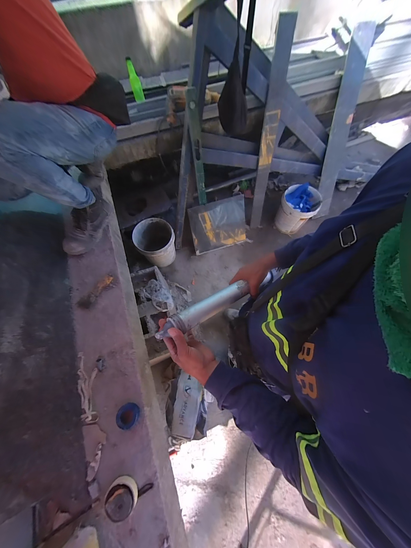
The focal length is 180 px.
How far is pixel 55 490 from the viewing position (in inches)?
18.96

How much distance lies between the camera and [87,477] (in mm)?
509

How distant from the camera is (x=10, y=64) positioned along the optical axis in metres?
0.45

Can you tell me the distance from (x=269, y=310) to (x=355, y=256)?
0.20 m

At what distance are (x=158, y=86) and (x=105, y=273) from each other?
4.018 feet

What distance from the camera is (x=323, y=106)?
4.373 feet

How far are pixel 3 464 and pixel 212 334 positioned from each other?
1.06 metres

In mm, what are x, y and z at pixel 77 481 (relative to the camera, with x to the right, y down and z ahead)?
(-348, 564, 499)

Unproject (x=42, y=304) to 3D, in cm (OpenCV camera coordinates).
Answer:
(-59.0, 11.1, 66.2)

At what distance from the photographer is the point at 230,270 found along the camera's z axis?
1589 mm

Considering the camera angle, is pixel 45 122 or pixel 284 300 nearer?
pixel 284 300

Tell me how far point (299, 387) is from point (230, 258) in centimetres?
140.6

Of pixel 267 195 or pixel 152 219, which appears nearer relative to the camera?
pixel 152 219

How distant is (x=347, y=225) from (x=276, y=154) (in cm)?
144.1

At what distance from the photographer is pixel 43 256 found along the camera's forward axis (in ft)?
2.41

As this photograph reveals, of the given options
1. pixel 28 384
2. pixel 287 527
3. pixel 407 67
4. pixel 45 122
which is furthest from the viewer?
pixel 407 67

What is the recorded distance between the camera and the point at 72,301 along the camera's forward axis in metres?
0.72

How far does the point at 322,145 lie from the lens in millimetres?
1412

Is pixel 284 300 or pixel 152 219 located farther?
pixel 152 219

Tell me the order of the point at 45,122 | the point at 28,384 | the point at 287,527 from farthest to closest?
the point at 287,527
the point at 28,384
the point at 45,122

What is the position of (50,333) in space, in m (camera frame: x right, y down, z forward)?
(-0.534, 0.206, 0.631)

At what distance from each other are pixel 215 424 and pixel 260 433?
1.06m

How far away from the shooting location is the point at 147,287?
1.12 meters
